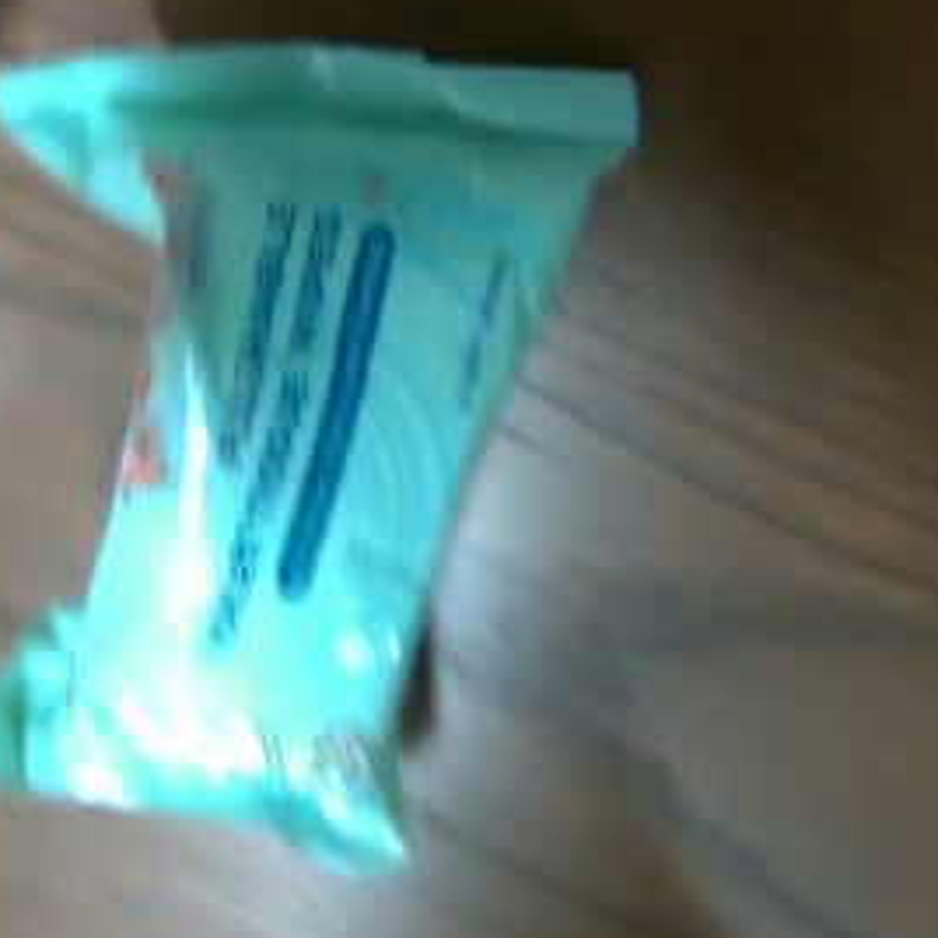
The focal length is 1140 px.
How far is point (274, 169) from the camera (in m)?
0.142
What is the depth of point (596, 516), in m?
0.191
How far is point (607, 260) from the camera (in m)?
0.181
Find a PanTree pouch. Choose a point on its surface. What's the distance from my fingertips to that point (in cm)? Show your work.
Where the fingertips would meet: at (455, 732), depth ≈ 9.5 cm
PanTree pouch: at (355, 183), depth ≈ 14.5 cm
Ahead = object depth - fingertip depth = 14.5 - 9.5 = 5.0 cm
Right of the fingertips ≈ -1.3 cm
Down from the fingertips ≈ -5.2 cm
Straight-line distance = sqrt(ahead^2 + right^2 + down^2) = sqrt(5.0^2 + (-1.3)^2 + (-5.2)^2) = 7.3 cm
